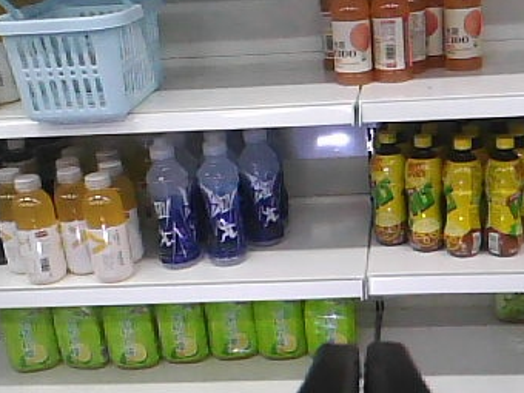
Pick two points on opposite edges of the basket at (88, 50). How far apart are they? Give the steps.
True span ≈ 24.7 cm
Edge pixels: (8, 50), (159, 50)
Span in pixels = 159 − 8 = 151 px
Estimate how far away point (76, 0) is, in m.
1.31
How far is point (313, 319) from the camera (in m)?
1.29
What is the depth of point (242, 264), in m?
1.20
